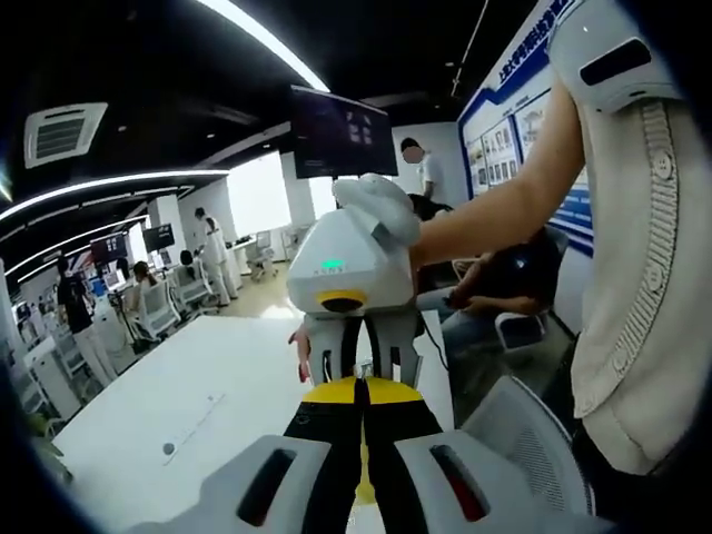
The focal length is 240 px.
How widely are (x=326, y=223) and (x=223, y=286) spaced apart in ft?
12.720

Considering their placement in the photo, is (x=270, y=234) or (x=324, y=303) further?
(x=270, y=234)

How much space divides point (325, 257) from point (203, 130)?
435.1 centimetres

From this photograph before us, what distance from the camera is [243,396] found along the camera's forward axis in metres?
0.494

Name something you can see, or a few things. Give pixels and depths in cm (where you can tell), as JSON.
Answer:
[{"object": "large white table", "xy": [189, 388], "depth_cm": 50.4}, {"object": "grey mesh chair", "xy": [535, 446]}]

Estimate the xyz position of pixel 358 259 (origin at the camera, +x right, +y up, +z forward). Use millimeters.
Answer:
(-1, 4, 115)

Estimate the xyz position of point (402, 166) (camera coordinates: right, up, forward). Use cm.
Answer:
(81.3, 198.2, 429.7)

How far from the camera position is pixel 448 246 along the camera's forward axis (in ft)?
0.781

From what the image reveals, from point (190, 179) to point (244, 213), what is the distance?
2013 mm

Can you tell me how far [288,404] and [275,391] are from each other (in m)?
0.070

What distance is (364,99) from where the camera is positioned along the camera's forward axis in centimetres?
302.9

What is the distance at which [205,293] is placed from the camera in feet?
9.148

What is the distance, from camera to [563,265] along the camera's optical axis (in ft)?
2.428

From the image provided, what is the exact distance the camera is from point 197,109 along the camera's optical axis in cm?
208.4

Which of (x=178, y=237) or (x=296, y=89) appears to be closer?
(x=296, y=89)

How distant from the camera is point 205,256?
2.995 meters

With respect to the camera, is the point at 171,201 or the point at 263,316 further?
the point at 171,201

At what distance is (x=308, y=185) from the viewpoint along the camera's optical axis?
4.734 metres
